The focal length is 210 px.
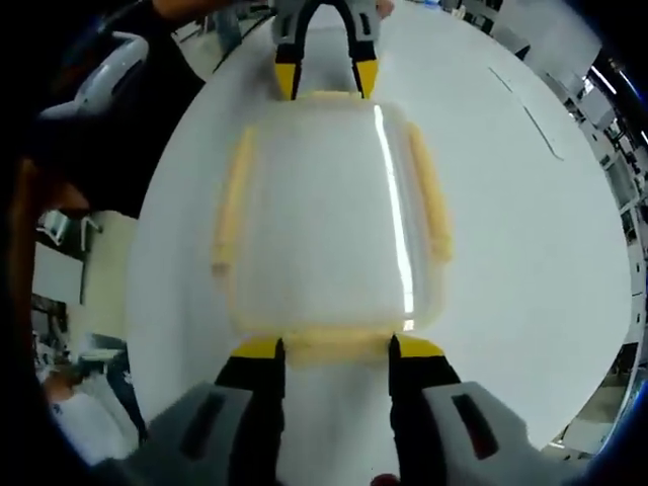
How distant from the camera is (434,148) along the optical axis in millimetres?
167

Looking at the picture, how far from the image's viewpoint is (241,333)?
0.12 meters

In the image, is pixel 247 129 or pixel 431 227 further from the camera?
pixel 247 129

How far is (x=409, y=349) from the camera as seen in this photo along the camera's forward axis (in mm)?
87

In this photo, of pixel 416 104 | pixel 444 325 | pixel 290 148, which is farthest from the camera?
pixel 416 104

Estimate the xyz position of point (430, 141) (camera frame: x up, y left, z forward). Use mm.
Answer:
(98, -90, 169)

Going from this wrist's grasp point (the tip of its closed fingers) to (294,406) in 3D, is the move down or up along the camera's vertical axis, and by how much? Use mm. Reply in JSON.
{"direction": "down", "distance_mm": 49}

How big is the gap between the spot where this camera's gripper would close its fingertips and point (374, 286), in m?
0.03

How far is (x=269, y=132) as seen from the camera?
0.544ft

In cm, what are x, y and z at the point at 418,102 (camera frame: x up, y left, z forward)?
(16.1, -9.4, 18.8)

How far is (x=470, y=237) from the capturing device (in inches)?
5.60

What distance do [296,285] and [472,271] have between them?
0.415 feet

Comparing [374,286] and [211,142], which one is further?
[211,142]

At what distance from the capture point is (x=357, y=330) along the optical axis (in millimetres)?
122

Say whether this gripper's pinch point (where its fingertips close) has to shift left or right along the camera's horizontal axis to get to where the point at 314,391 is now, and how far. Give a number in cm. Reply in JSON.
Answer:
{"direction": "left", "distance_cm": 2.4}

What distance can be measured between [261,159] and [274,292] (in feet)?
0.34

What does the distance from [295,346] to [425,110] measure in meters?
0.25

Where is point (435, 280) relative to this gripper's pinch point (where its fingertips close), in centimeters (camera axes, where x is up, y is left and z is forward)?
(3.2, -5.5, 0.2)

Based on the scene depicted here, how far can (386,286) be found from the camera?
0.13 m

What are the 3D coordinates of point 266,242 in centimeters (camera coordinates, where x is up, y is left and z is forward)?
(0.2, 4.5, 13.7)

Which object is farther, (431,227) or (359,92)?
(359,92)

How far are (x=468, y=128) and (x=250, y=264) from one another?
0.26 m

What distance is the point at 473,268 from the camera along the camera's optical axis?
0.444 feet

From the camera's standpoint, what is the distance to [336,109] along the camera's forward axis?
0.17 m

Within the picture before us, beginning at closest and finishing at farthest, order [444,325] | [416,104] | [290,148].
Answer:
[444,325]
[290,148]
[416,104]

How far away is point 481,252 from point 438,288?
0.171 feet

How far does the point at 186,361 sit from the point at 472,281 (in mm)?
221
